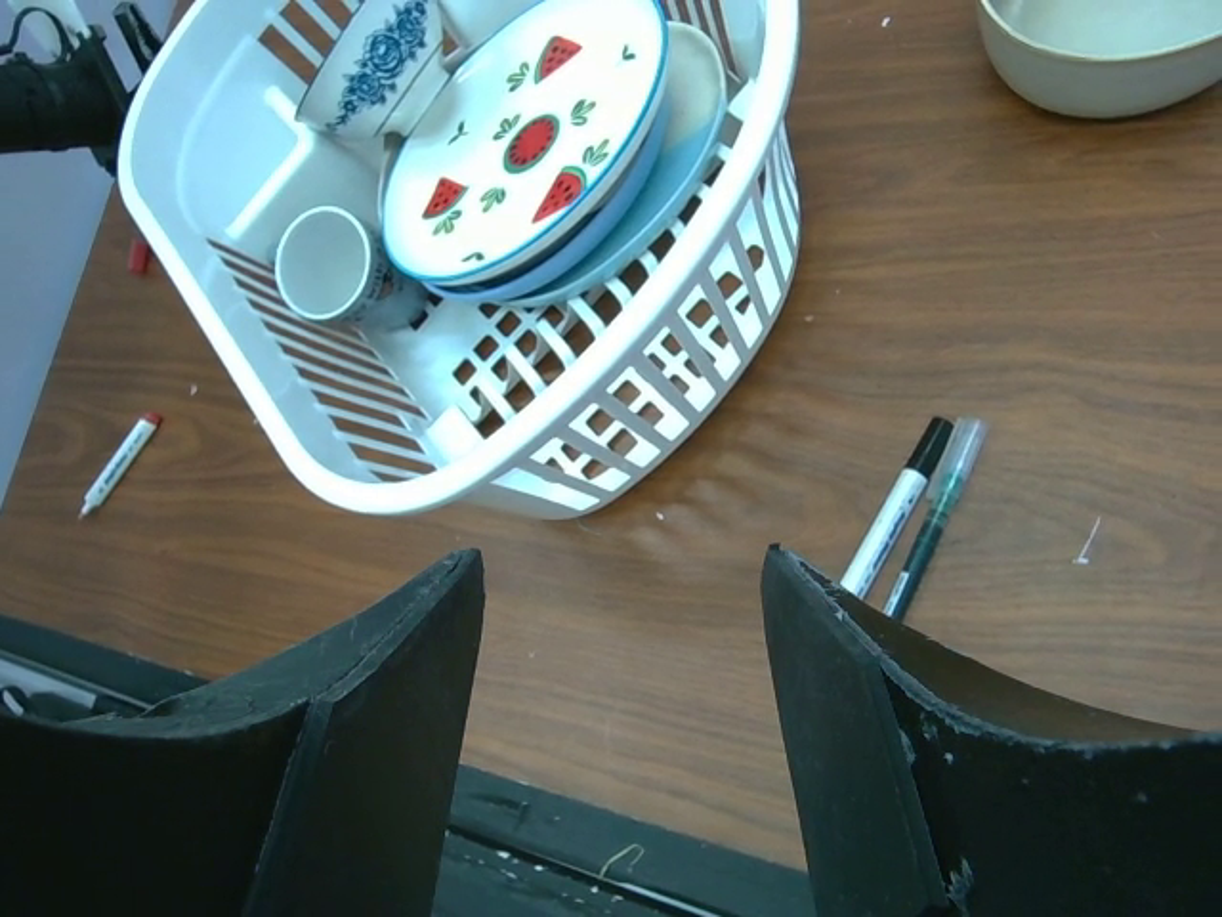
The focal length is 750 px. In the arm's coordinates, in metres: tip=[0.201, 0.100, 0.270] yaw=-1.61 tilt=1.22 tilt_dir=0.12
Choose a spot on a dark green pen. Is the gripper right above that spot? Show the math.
Dark green pen: at (969, 434)
Spot straight below the gripper: (834, 648)
Offset right in the image ≈ 0.075 m
Offset up in the image ≈ 0.099 m
Image right, in the arm's axes = (cos(yaw), sin(yaw)) = (cos(-1.61), sin(-1.61)) = (-0.039, -0.999)
Image up, in the arm's axes = (-sin(yaw), cos(yaw)) = (0.999, -0.039)
Move = offset right × image right + offset up × image up = 0.075 × (-0.039, -0.999) + 0.099 × (0.999, -0.039) = (0.096, -0.079) m
Target = tip + move = (0.201, 0.100) + (0.096, -0.079) = (0.297, 0.021) m
Length of the move = √(0.096² + (-0.079)²) = 0.124 m
Lined up (within 0.02 m)? 0.124 ≥ 0.02, so no
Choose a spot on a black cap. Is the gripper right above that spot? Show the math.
Black cap: at (927, 453)
Spot straight below the gripper: (834, 648)
Offset right in the image ≈ 0.054 m
Offset up in the image ≈ 0.091 m
Image right, in the arm's axes = (cos(yaw), sin(yaw)) = (cos(-1.61), sin(-1.61)) = (-0.039, -0.999)
Image up, in the arm's axes = (-sin(yaw), cos(yaw)) = (0.999, -0.039)
Move = offset right × image right + offset up × image up = 0.054 × (-0.039, -0.999) + 0.091 × (0.999, -0.039) = (0.089, -0.057) m
Target = tip + move = (0.201, 0.100) + (0.089, -0.057) = (0.290, 0.043) m
Length of the move = √(0.089² + (-0.057)²) = 0.106 m
Lined up (within 0.02 m)? 0.106 ≥ 0.02, so no
